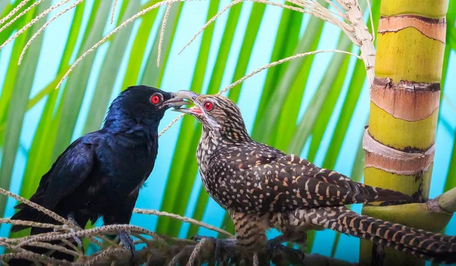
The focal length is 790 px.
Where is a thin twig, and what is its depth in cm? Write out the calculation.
Location: (259, 71)
Edges: (159, 134), (350, 52)
Apparent size = sqrt((350 - 159)^2 + (134 - 52)^2) = 208 px
Physical size ≈ 24.0 cm
Distance from the camera = focal length * physical size / apparent size = 790 * 24.0 / 208 = 91.2 cm
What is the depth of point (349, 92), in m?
1.097
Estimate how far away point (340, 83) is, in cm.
109.1
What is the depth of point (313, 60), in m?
1.099
